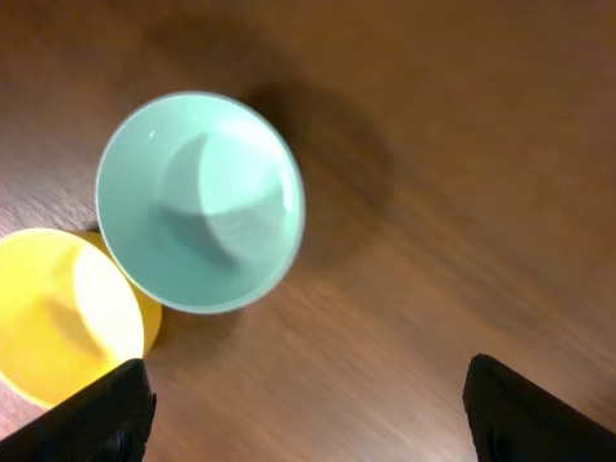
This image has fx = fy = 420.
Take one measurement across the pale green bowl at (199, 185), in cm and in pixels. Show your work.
Actual span ≈ 12.6 cm
Edges: (200, 93), (200, 312)
Span in pixels = 312 − 93 = 219 px
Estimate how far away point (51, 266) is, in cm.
30.2
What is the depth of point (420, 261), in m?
0.271
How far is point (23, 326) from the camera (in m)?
0.300
